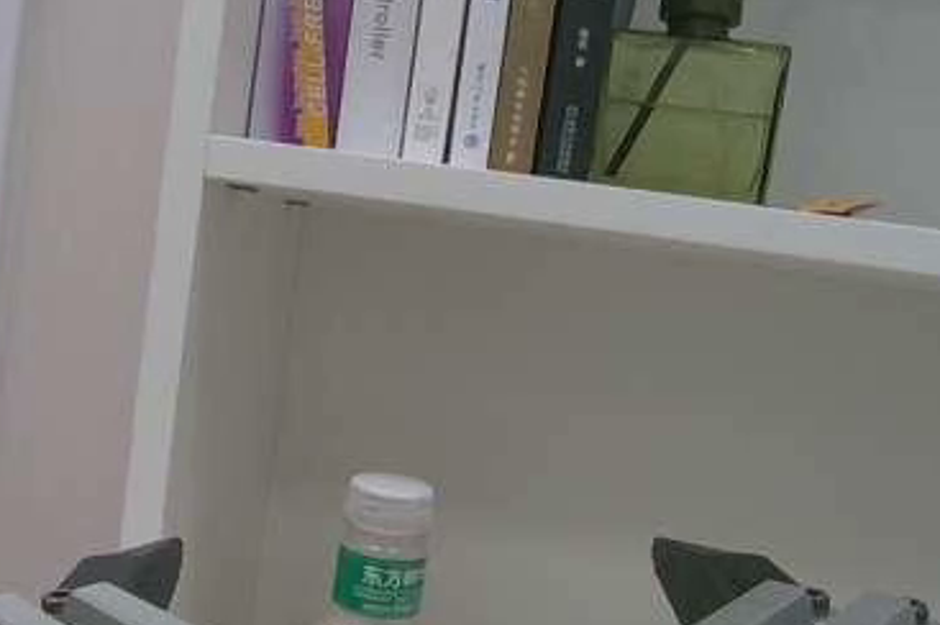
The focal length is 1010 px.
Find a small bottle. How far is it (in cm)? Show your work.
Position in the image: (377, 587)
Opposite edges: (338, 555), (424, 581)
Apparent size = √((424 − 338)² + (581 − 555)²) = 90 px
Real size ≈ 4.0 cm
Depth = focal length × real size / apparent size = 1010 × 4.0 / 90 = 44.9 cm
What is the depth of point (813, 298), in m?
0.622
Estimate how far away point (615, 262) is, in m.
0.634
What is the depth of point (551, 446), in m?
0.646
